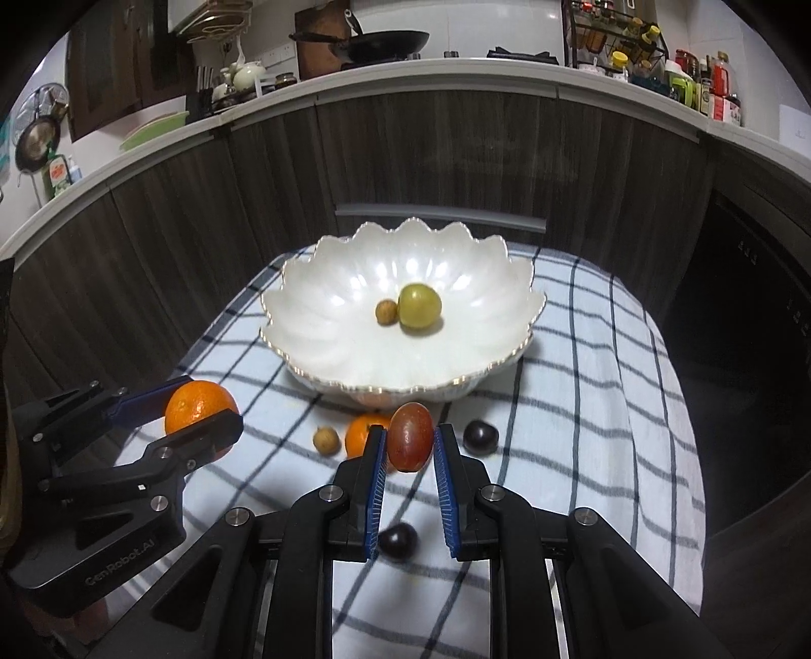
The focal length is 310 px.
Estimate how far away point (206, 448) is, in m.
0.110
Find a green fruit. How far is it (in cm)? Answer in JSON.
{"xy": [418, 305], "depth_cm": 30.7}
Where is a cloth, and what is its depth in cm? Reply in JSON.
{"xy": [589, 415], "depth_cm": 24.4}
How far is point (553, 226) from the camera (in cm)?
66.2
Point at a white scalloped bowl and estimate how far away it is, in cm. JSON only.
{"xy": [328, 335], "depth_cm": 33.9}
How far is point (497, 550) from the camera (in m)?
0.063
